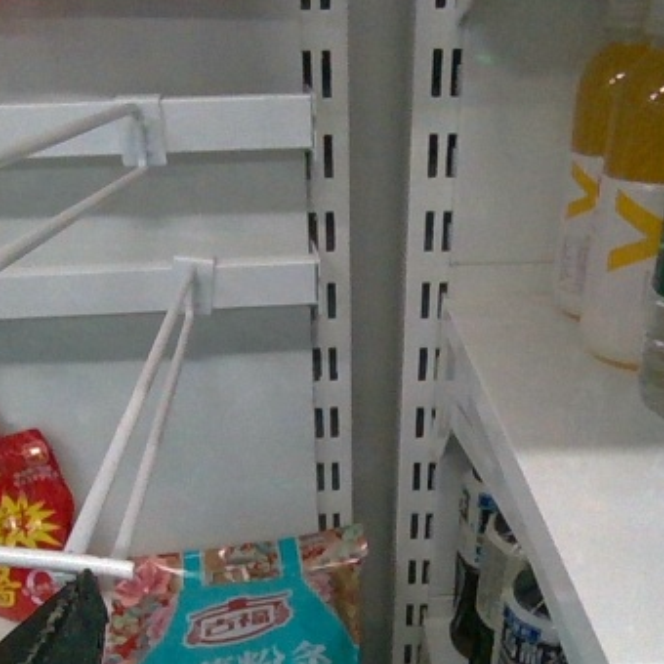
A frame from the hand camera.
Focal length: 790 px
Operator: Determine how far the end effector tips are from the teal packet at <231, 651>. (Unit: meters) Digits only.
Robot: 0.447
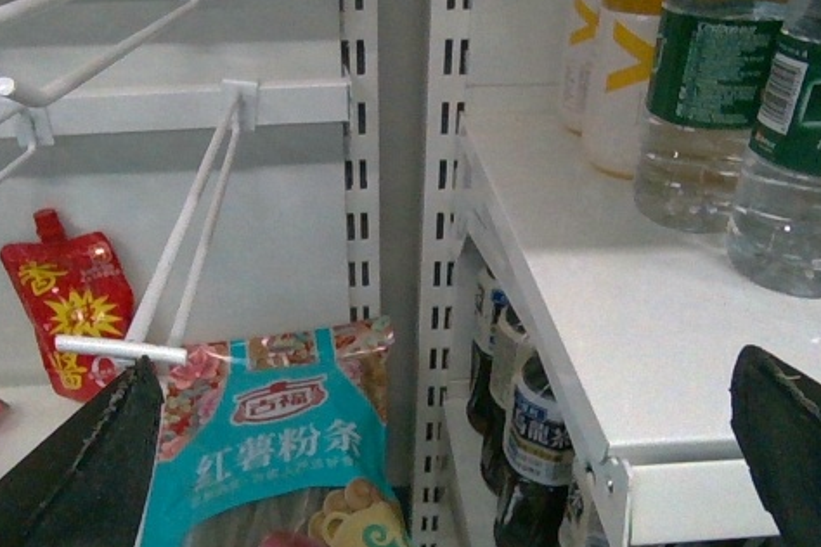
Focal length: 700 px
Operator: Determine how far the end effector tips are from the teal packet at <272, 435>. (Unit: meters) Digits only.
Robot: 0.443
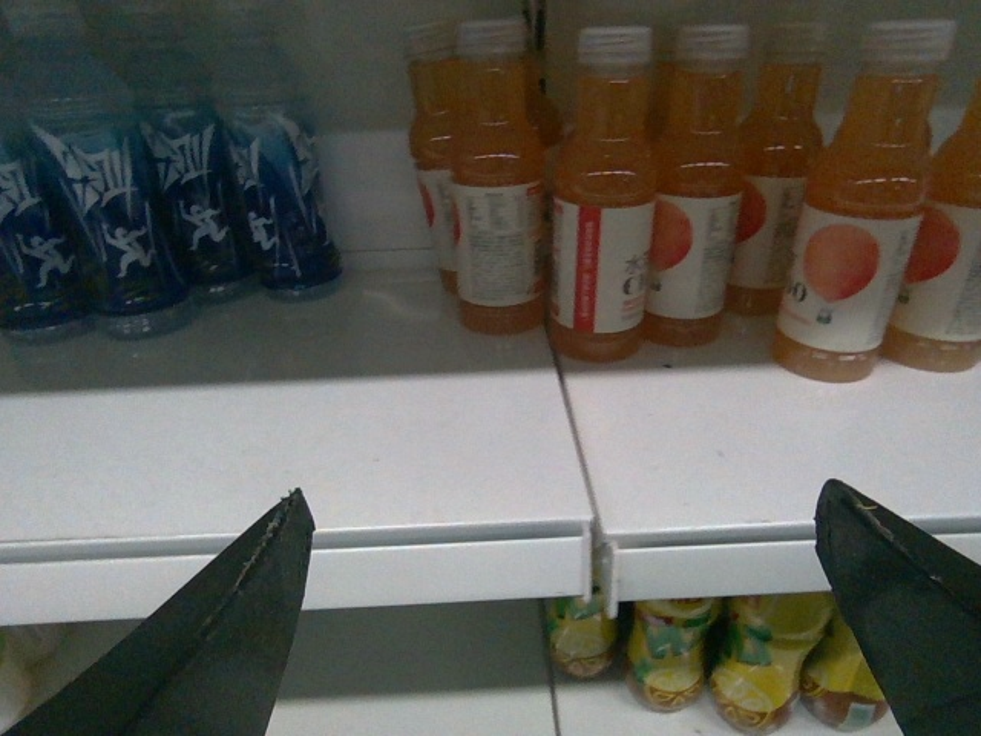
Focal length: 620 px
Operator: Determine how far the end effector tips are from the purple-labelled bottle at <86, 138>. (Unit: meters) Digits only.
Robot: 0.434
